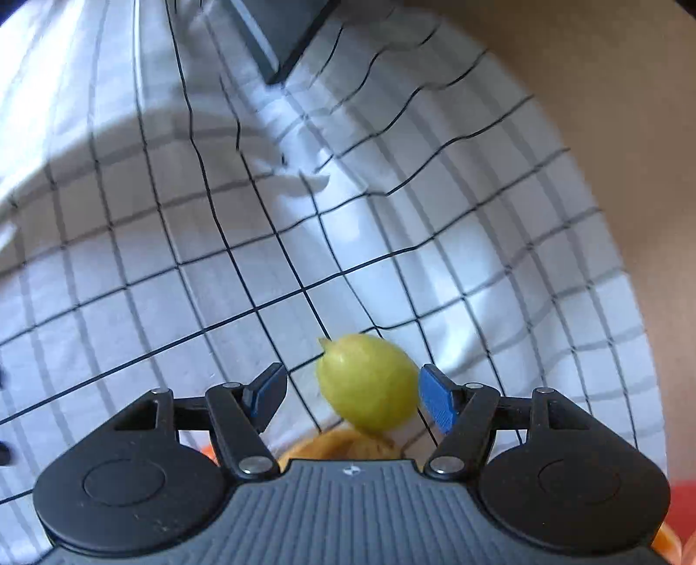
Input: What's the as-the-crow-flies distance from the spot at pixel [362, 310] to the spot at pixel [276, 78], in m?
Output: 0.166
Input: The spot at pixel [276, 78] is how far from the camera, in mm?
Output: 156
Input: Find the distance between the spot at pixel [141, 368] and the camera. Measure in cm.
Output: 16.0
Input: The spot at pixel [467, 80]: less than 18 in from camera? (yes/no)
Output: yes
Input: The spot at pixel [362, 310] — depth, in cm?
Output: 23.3
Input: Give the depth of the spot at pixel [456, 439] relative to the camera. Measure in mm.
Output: 66
